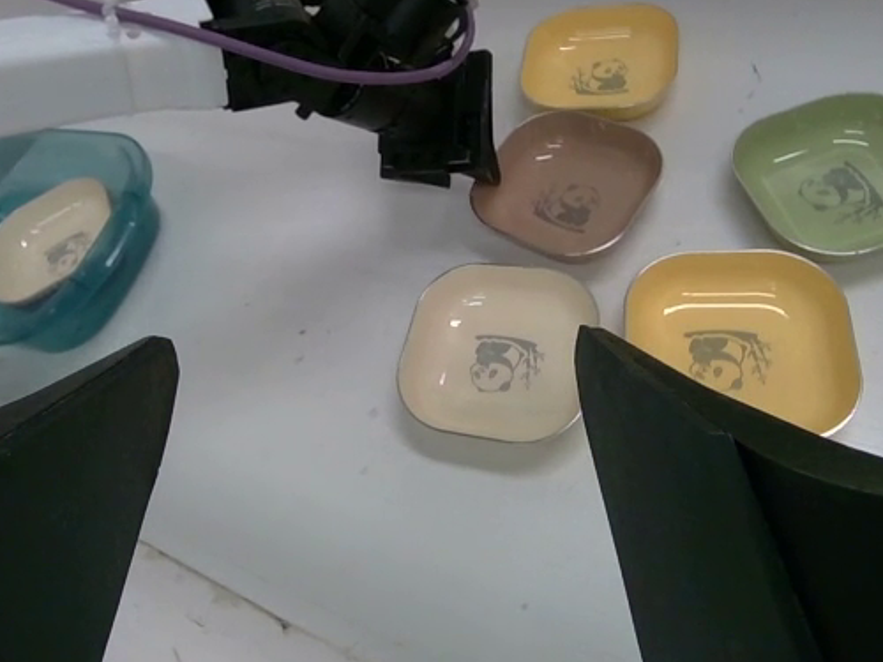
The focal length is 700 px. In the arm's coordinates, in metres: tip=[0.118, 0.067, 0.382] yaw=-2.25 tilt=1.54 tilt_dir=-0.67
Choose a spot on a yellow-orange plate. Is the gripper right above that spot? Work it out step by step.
Yellow-orange plate: pixel (754, 323)
Going straight down, the gripper lands at: (564, 638)
Gap right in the image ≈ 0.166 m
Gap up in the image ≈ 0.191 m
Image right, in the arm's axes = (cos(yaw), sin(yaw)) = (cos(-2.25), sin(-2.25)) = (-0.628, -0.778)
Image up, in the arm's axes = (-sin(yaw), cos(yaw)) = (0.778, -0.628)
Move = gap right × image right + gap up × image up = 0.166 × (-0.628, -0.778) + 0.191 × (0.778, -0.628) = (0.044, -0.249) m
Target = tip + move = (0.118, 0.067) + (0.044, -0.249) = (0.162, -0.182) m
Distance to move = √(0.044² + (-0.249)²) = 0.253 m
Lined up (within 0.02 m)? 0.253 ≥ 0.02, so no
